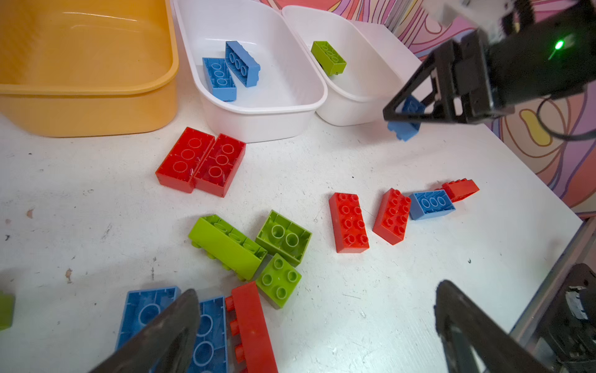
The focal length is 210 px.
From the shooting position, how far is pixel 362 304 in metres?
0.22

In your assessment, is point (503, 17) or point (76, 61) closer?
point (503, 17)

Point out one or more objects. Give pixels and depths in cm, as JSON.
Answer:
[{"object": "red lego", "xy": [251, 322], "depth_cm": 15.6}]

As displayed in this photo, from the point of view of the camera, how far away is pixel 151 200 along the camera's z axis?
0.679 ft

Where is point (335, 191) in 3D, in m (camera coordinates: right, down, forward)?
(0.047, 0.011, 0.280)

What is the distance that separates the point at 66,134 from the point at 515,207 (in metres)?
0.66

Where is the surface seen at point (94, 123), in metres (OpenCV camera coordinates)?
(-0.201, -0.054, 0.204)

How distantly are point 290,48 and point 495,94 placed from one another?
276 mm

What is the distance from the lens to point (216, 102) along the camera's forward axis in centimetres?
20.8

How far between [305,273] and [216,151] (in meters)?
0.16

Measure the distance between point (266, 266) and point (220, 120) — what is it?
15.4cm

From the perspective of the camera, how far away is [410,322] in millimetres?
222

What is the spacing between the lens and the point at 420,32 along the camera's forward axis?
26.73 inches

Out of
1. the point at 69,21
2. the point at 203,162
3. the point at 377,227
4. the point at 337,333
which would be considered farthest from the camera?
the point at 69,21

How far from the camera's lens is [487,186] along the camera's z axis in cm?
39.3

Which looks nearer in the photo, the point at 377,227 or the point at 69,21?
the point at 377,227

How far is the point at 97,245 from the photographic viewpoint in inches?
6.95

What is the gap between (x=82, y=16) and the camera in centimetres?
29.5
